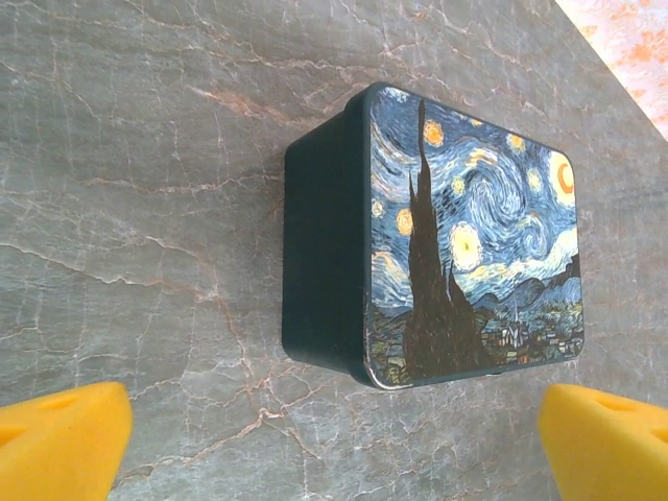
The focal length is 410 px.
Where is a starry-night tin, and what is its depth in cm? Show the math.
Position in the image: (432, 258)
Endpoints: (432, 101), (432, 382)
Apparent size = 382 - 101 = 281 px
Actual size: about 12.7 cm
Depth = focal length * actual size / apparent size = 410 * 12.7 / 281 = 18.5 cm
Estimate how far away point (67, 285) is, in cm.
16.7
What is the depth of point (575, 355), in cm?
24.2
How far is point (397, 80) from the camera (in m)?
0.288
